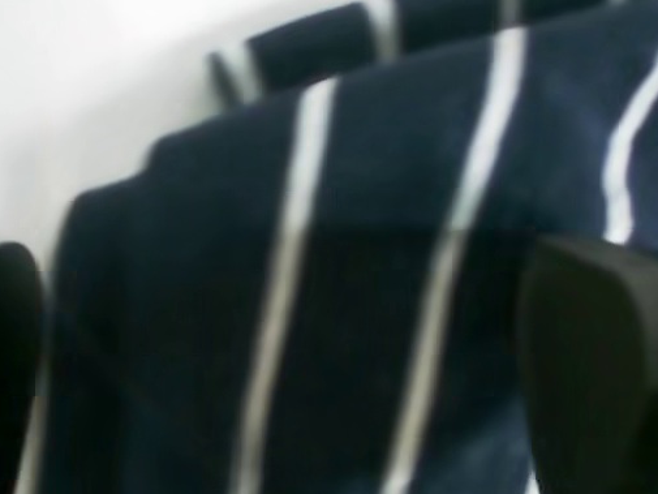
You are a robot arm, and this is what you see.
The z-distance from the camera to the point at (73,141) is 12.7 cm.
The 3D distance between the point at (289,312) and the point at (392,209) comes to 2.4 cm.
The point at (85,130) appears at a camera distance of 12.8 cm.
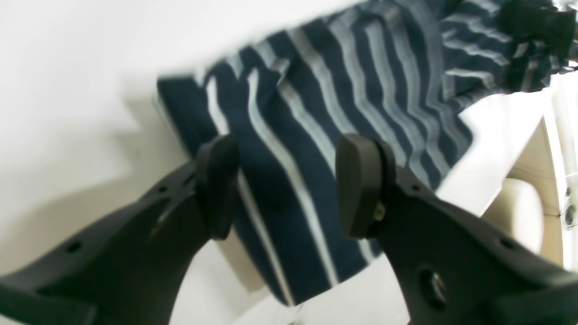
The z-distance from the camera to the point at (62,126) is 11.8 cm.
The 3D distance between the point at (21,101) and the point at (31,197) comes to 4.6 cm.
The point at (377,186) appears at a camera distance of 8.2 cm.
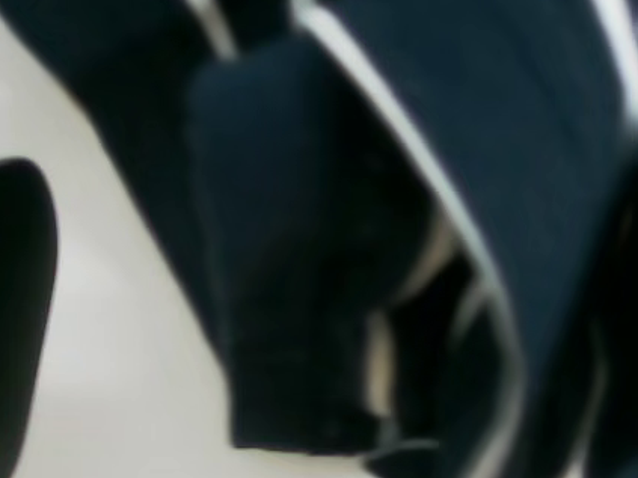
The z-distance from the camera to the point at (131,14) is 13.3 cm.
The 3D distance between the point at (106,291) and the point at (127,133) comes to 3.2 cm.
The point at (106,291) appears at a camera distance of 15.5 cm.
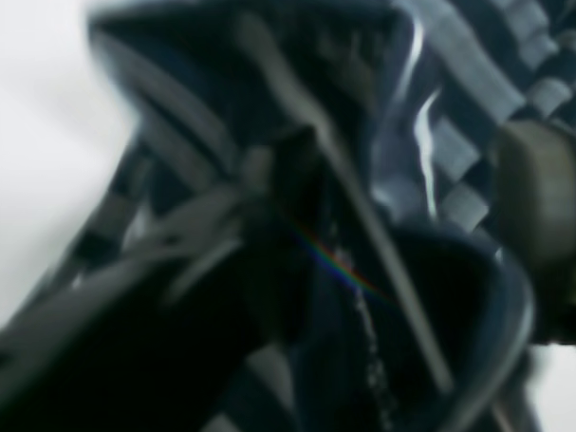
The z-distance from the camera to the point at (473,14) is 19.1 cm.
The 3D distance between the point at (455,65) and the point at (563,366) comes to 13.7 cm.
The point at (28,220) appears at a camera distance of 24.6 cm.
